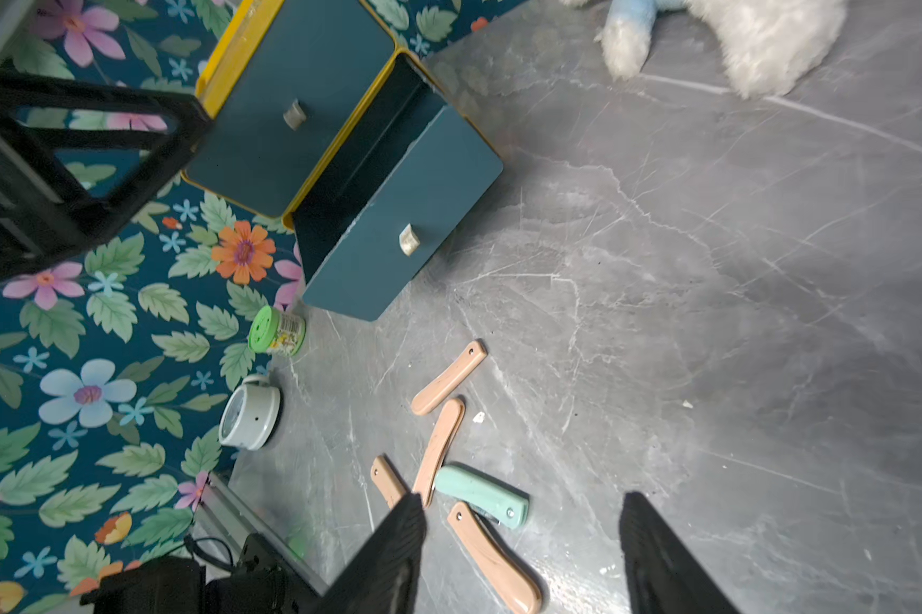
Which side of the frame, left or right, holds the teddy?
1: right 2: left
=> 1
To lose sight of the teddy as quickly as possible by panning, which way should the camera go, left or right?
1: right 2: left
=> 2
